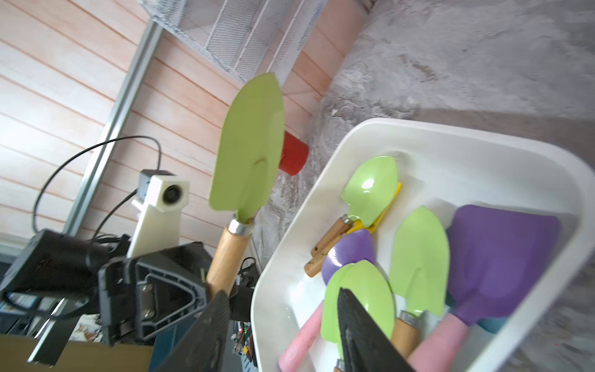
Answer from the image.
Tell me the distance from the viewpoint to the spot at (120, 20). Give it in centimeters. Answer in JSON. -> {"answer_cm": 47.4}
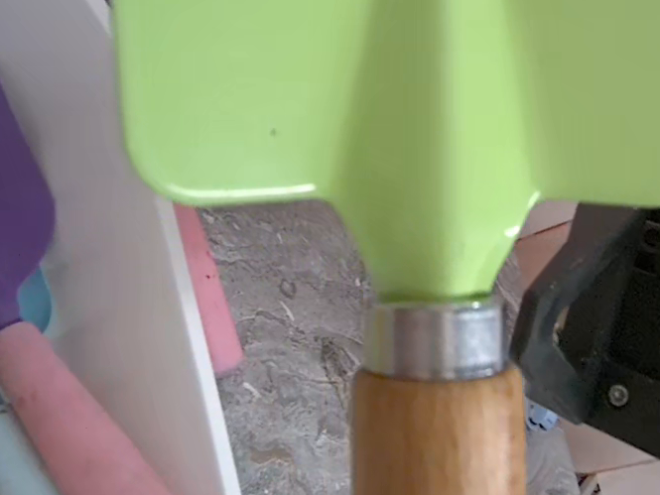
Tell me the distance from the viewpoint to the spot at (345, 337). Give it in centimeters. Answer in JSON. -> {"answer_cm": 42.2}
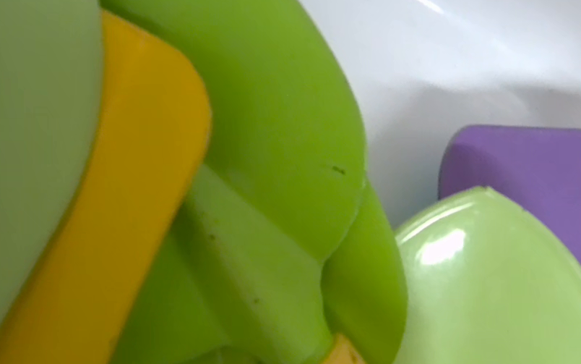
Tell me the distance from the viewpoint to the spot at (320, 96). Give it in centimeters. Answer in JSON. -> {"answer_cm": 8.5}
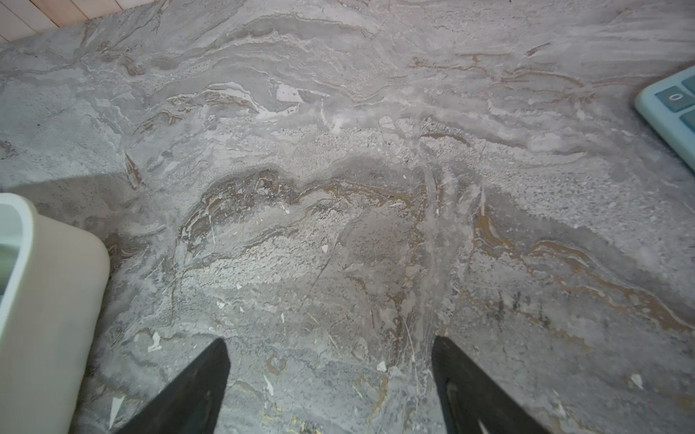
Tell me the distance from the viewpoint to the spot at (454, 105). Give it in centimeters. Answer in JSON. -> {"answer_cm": 21.7}
